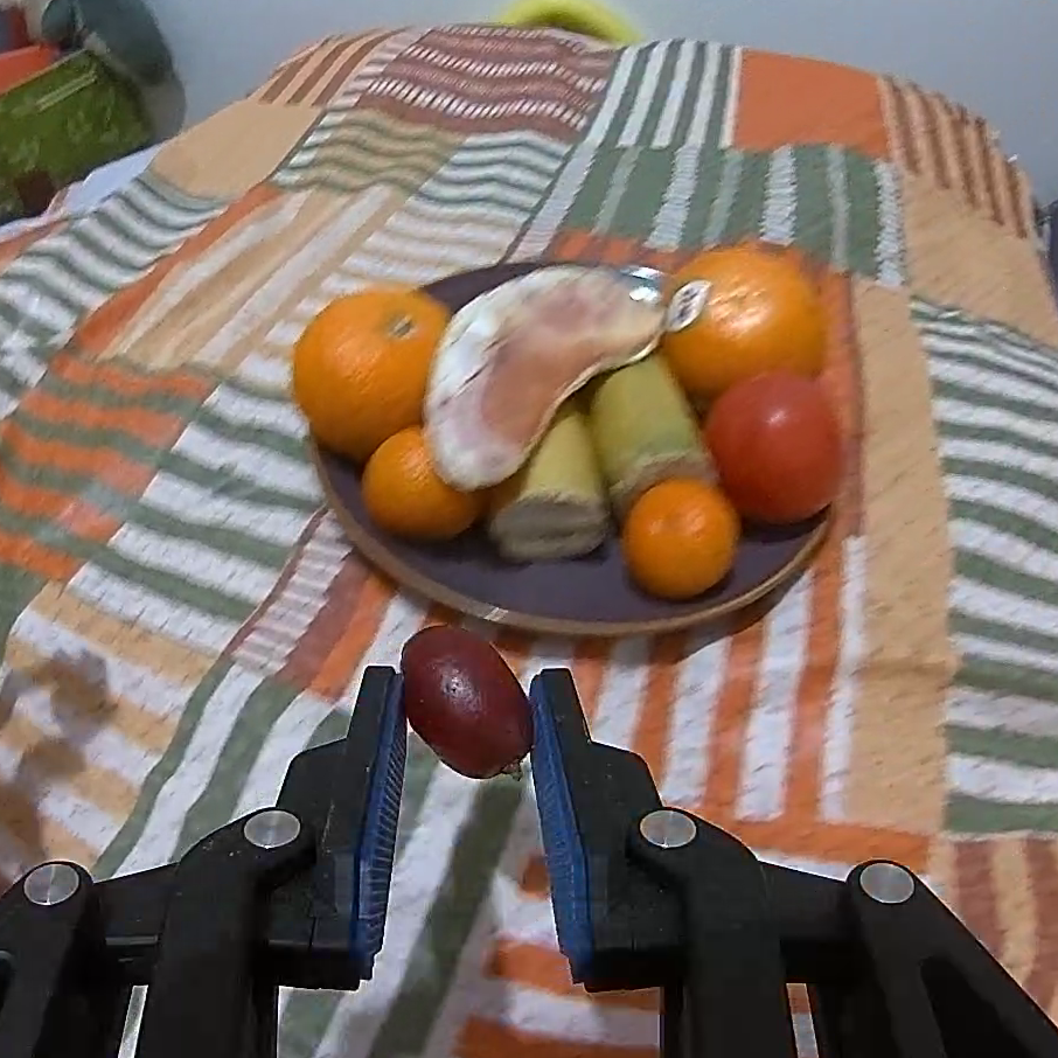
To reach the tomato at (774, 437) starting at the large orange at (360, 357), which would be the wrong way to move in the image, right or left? left
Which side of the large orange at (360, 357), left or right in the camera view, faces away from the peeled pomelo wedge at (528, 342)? left
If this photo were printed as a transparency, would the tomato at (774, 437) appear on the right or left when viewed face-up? right
